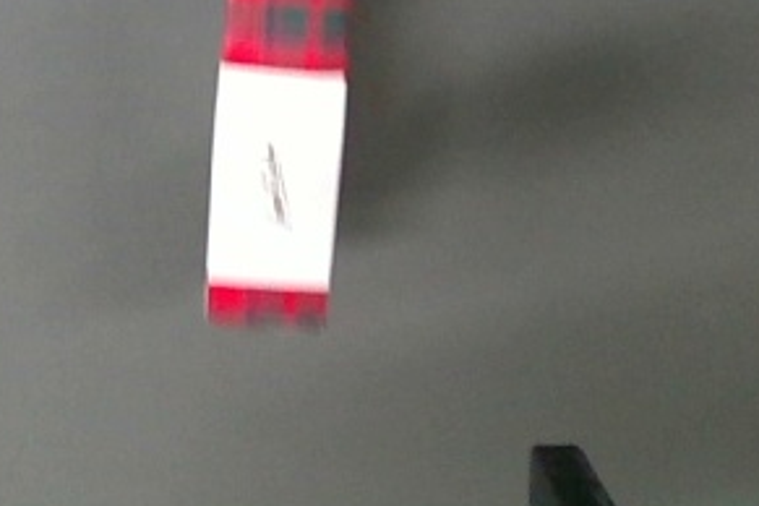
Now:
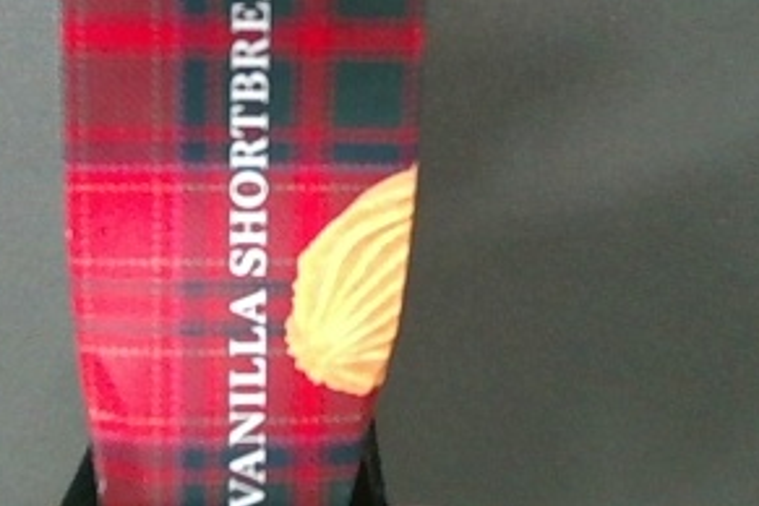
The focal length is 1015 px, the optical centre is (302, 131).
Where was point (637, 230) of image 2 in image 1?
out of view
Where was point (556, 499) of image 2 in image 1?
[475, 90]
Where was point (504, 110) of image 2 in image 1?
out of view
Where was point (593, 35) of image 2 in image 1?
out of view
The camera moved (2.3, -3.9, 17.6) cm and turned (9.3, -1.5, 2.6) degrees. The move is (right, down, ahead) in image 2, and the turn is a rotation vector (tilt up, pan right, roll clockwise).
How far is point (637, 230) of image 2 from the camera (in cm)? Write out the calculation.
Same point in image 1: out of view, so can't triangulate
Depth by eye ≈ 22.2 cm
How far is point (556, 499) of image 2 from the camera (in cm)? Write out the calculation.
Same point in image 1: (475, 90)
Lens distortion: small
Corrected for the turn = (475, 90) rotated by (-9.3, 1.5, -2.6) degrees = (505, 247)
Shift in y = 247 − 499 = -252 px
Pixels from centre = 247 − 131 = 116 px
Depth = (focal length × move down − pixels from centre × move ahead) / shift = (1015 × (-3.9) − 116 × 17.6) / (-252) = (-3958.5 − 2041.6) / (-252) = -6000.1 / (-252) = 23.8 cm
